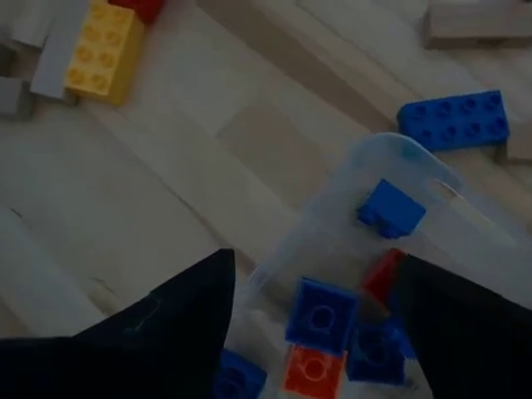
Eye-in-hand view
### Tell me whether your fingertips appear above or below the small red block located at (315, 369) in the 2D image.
above

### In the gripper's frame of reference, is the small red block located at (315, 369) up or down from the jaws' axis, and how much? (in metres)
down by 0.112 m

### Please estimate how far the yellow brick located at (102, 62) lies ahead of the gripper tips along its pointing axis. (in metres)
0.159 m

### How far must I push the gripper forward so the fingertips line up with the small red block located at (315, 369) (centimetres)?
6.8 cm

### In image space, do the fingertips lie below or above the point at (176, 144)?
below

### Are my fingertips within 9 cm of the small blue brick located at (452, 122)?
no

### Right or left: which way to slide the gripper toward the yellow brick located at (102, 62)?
left

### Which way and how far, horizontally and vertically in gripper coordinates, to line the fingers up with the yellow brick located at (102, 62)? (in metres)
left by 0.132 m / up by 0.059 m

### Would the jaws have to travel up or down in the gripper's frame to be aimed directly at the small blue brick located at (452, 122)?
up

